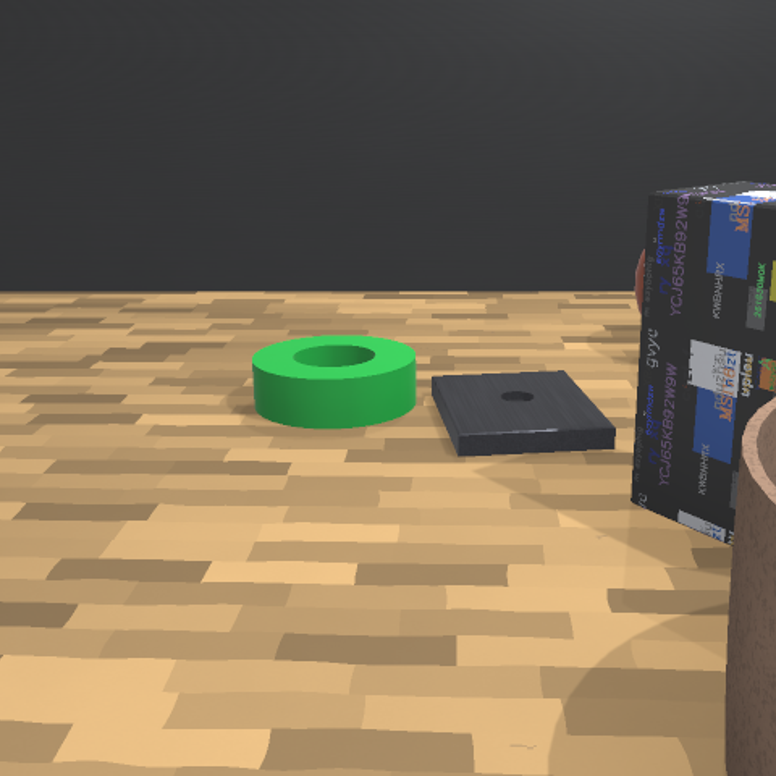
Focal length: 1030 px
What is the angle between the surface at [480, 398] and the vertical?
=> About 90 deg
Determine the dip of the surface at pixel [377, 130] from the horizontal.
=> About 90 deg
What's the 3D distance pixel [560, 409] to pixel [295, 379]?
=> About 10 centimeters
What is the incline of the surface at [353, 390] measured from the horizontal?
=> About 90 deg
